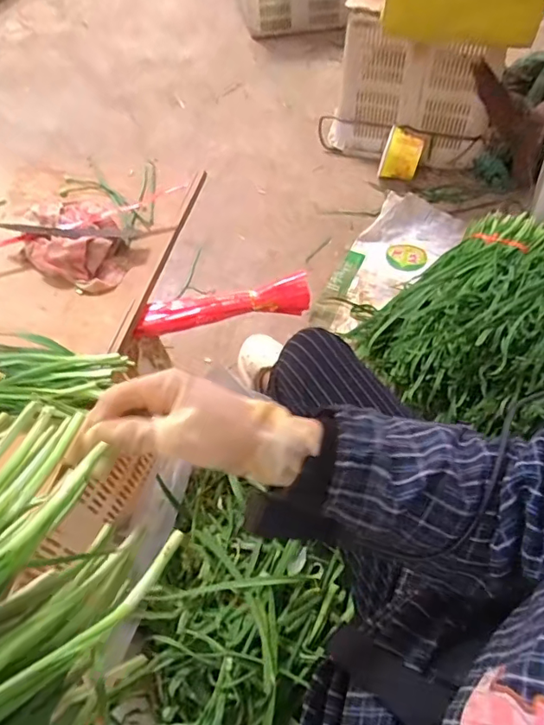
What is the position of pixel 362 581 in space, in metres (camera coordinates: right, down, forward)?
(0.092, 0.221, 0.509)

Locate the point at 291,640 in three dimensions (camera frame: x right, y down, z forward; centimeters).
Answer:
(2.5, 34.6, 62.8)

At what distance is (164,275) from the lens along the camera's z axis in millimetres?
1236

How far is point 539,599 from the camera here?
0.964 ft

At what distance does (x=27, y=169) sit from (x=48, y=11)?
153.4cm

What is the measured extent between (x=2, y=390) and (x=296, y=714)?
0.53m

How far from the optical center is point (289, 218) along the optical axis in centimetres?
139.4

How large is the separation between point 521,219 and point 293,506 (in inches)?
41.38

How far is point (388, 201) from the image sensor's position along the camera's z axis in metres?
1.34

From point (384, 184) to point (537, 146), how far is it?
0.42 meters

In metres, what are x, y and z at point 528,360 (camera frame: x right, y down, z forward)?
(0.436, -0.003, 0.852)

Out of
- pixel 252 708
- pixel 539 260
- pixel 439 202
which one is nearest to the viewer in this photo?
pixel 252 708

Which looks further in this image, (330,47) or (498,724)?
(330,47)

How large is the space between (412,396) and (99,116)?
1313 mm

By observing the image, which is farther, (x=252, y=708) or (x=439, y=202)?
(x=439, y=202)

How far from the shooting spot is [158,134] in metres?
1.61

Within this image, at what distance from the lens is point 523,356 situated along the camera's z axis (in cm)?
86.2

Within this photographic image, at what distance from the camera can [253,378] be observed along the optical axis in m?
0.99

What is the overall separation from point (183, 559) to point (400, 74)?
126.6cm

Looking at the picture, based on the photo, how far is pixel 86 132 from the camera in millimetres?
1591

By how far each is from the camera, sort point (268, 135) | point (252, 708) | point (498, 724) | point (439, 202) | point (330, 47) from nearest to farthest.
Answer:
1. point (498, 724)
2. point (252, 708)
3. point (439, 202)
4. point (268, 135)
5. point (330, 47)

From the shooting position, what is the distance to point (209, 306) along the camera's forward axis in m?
0.71
